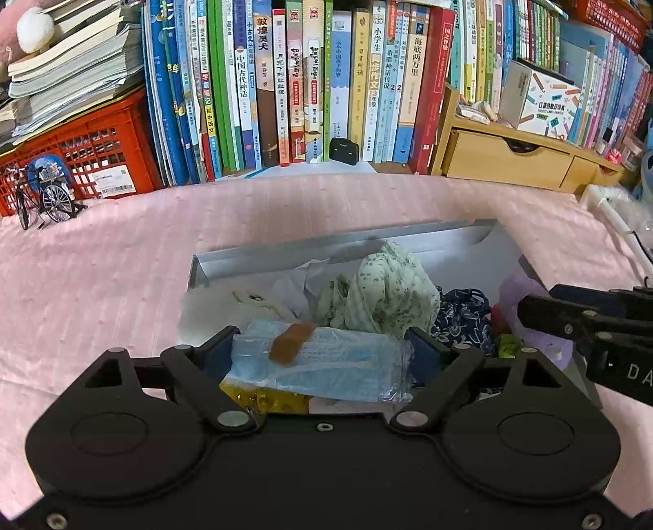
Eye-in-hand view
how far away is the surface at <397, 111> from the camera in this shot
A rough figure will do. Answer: roughly 37 centimeters
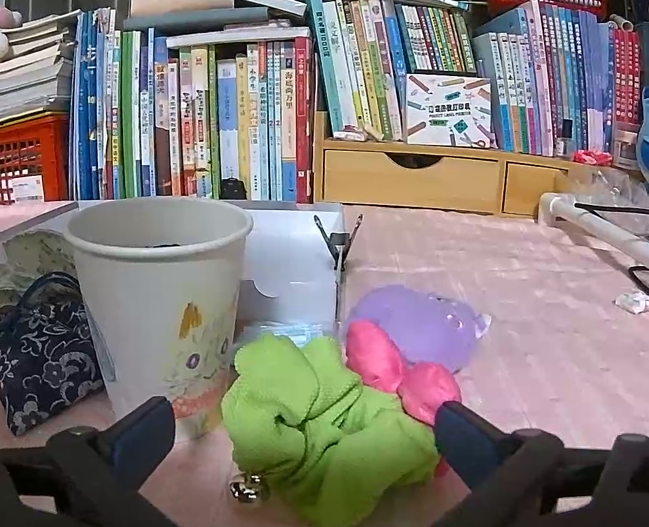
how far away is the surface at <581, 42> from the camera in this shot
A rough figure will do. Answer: roughly 59 centimeters
